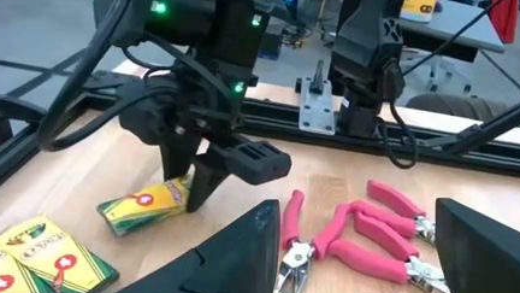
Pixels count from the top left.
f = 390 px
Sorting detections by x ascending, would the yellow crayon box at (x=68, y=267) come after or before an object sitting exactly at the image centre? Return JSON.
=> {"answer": "before"}
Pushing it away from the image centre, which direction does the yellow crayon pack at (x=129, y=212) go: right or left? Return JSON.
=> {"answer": "left"}
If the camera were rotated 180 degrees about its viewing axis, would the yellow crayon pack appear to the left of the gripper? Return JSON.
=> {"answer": "no"}
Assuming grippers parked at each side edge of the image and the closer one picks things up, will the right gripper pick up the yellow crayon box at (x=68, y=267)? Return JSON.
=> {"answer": "no"}
